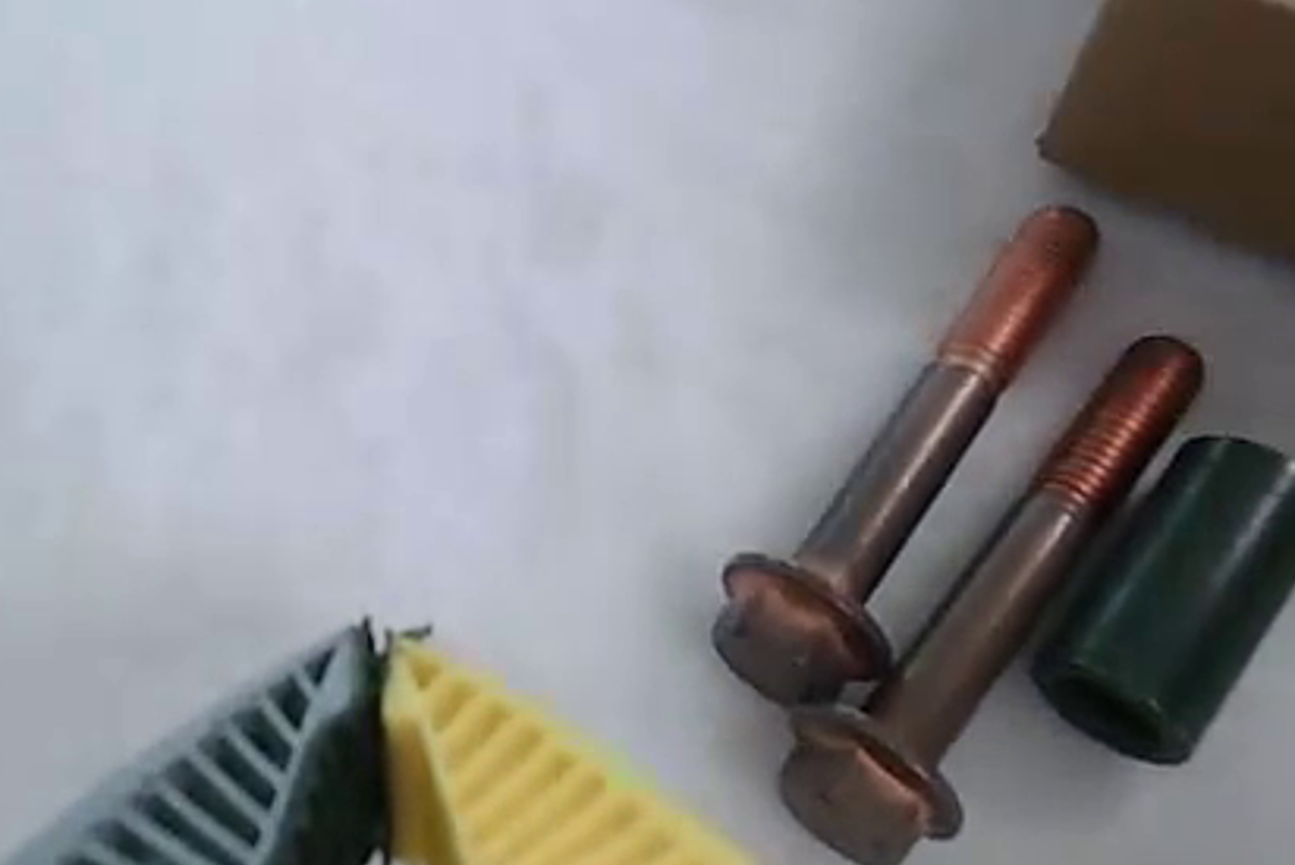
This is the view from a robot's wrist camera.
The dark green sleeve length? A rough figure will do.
0.04 metres
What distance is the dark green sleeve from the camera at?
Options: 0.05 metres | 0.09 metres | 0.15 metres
0.15 metres
